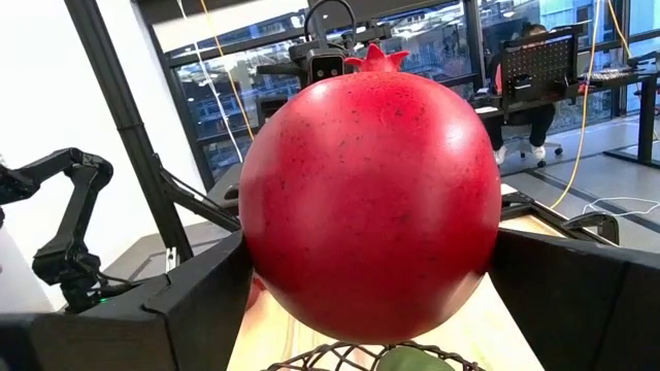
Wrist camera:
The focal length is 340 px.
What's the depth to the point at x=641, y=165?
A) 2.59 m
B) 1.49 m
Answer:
A)
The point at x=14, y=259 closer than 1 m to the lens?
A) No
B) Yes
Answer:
A)
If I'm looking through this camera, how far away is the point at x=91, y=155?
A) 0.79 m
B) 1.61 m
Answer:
A)
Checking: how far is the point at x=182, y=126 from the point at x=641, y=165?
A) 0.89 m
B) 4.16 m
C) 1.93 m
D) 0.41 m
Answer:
B)
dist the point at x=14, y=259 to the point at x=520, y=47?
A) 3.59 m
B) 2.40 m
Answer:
A)
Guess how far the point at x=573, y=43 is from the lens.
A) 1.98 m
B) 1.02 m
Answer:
A)
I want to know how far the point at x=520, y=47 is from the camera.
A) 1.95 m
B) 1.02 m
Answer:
A)
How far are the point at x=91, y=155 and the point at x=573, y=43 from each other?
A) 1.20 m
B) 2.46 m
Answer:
B)
